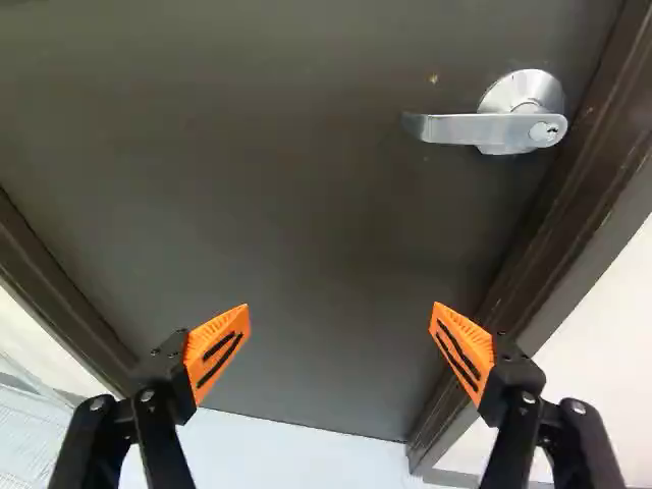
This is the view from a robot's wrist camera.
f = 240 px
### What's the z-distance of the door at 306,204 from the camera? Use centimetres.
About 35.6 centimetres.

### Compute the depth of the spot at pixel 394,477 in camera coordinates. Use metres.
About 0.747 metres.

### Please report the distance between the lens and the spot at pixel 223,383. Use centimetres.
About 74.6 centimetres.

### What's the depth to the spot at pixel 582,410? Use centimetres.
About 9.5 centimetres.

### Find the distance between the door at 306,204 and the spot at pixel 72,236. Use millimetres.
About 498 millimetres.

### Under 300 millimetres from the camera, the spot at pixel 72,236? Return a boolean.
False

